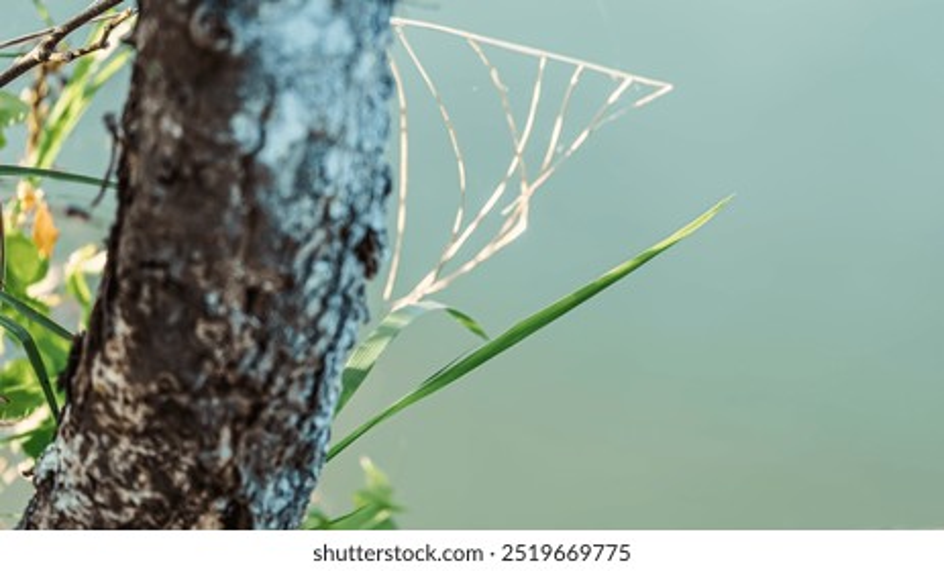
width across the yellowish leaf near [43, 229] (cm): 2
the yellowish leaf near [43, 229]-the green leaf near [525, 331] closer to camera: green leaf
